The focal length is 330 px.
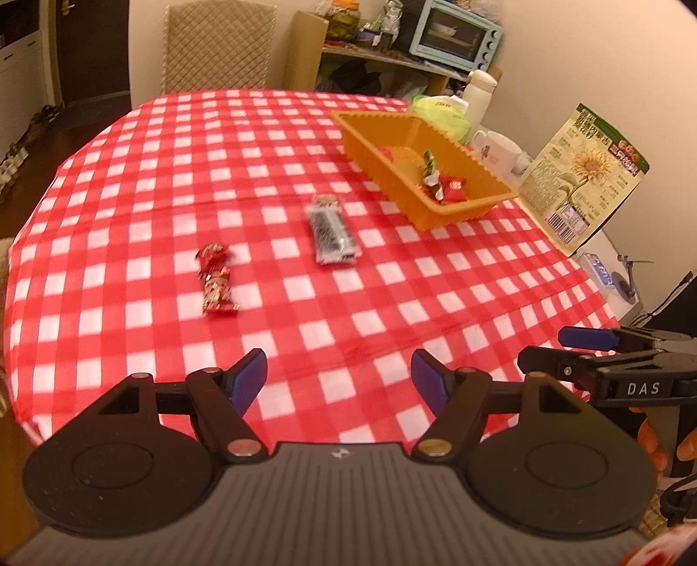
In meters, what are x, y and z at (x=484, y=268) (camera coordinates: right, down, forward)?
(0.202, -0.010, 0.424)

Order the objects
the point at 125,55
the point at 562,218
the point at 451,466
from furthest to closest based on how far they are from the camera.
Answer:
the point at 125,55 → the point at 562,218 → the point at 451,466

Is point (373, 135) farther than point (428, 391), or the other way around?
point (373, 135)

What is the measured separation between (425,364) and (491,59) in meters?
1.677

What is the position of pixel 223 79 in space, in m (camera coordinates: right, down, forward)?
(-0.460, -0.775, 1.060)

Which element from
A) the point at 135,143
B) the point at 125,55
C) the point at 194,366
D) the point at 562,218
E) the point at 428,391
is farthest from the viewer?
the point at 125,55

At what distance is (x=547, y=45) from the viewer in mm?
913

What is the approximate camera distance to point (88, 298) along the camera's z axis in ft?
0.858

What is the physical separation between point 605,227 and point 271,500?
1340 millimetres

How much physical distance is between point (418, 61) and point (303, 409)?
1419mm

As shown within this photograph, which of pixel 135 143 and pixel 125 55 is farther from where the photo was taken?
pixel 125 55

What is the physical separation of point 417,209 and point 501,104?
1.320m

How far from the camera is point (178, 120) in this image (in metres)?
0.513

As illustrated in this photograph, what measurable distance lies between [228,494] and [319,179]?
458mm

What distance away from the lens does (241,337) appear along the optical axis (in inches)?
11.18

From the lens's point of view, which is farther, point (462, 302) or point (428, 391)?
point (462, 302)

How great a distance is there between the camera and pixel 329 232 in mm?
368

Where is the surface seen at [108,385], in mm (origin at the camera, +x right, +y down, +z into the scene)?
(-201, 95, 217)

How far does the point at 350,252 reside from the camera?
1.170 ft

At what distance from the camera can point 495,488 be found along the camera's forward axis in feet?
0.144

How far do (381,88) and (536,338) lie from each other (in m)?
1.478

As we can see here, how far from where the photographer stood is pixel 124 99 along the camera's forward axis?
2.065 metres

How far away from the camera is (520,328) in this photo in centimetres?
36.5
